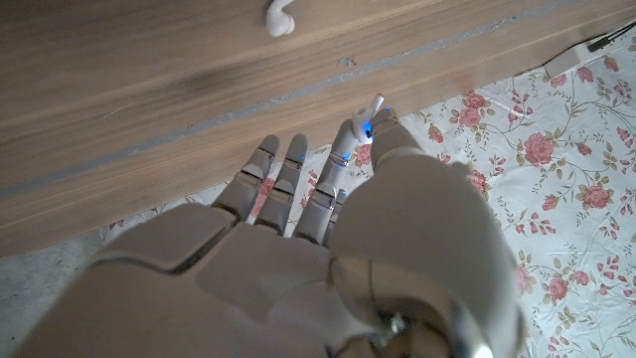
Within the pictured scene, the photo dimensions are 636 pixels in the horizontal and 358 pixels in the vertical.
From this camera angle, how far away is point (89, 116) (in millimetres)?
186

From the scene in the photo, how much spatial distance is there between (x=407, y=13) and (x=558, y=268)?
27.99 inches

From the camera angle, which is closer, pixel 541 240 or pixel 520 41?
pixel 520 41

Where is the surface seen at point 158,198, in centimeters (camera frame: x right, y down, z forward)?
(-32.6, 2.2, 43.9)

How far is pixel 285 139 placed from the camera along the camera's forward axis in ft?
1.332

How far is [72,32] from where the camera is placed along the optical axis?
126 millimetres

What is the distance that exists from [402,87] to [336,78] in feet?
0.548

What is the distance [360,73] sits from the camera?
288 mm

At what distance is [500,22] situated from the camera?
305 mm

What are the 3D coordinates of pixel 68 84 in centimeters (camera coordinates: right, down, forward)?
(-17.6, -6.6, 15.3)

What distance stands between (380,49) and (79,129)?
30.4 cm

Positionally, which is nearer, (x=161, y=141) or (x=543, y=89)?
(x=161, y=141)

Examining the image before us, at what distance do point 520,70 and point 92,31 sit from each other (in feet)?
2.750

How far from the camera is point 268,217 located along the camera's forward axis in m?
0.121

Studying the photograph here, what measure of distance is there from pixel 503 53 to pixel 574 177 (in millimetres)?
419

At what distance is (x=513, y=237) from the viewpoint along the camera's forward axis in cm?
56.0

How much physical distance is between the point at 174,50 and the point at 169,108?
7.2 cm

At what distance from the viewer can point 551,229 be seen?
56.7cm

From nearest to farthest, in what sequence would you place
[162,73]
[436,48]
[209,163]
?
[162,73]
[436,48]
[209,163]

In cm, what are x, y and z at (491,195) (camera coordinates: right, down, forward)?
(43.5, 2.1, 56.6)

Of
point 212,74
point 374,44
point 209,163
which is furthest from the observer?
point 209,163

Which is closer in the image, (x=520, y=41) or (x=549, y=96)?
(x=520, y=41)

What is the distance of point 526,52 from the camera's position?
0.466 metres
